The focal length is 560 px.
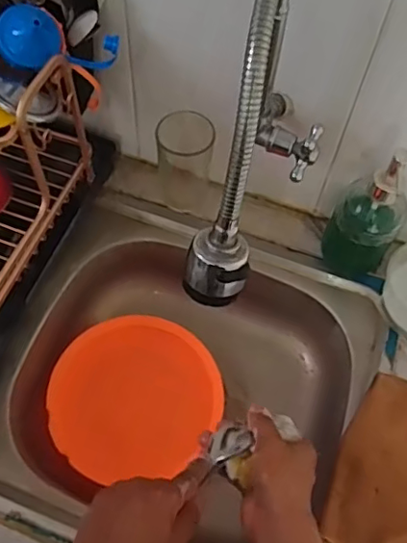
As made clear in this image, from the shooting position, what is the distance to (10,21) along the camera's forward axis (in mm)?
494

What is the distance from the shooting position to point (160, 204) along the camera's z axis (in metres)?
0.743

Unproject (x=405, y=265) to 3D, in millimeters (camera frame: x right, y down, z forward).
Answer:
(241, -8, 670)

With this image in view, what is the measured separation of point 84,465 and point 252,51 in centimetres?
51.0

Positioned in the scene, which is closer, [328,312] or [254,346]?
[328,312]

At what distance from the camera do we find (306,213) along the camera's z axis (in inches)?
28.90

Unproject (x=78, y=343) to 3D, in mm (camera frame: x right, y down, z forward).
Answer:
(-158, 90, 712)

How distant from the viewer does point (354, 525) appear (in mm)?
556

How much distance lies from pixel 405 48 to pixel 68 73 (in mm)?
318

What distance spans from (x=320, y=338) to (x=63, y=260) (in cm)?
33.8

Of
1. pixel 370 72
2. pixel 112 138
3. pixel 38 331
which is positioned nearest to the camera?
pixel 370 72

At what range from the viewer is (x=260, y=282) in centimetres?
75.3

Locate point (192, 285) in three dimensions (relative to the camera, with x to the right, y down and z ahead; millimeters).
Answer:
(-8, 11, 446)

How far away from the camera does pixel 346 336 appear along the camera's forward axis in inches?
26.47

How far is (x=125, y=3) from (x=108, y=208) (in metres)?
0.261

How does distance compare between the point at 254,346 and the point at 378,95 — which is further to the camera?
the point at 254,346

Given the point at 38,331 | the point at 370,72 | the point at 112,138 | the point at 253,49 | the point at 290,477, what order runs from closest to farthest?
the point at 253,49 < the point at 290,477 < the point at 370,72 < the point at 38,331 < the point at 112,138

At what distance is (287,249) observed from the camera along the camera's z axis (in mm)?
721

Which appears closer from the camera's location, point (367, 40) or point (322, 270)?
point (367, 40)

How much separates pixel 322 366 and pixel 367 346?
0.231 ft

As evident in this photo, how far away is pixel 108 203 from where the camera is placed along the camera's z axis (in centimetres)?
73.1

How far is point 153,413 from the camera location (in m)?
0.700

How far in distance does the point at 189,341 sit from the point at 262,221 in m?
0.183
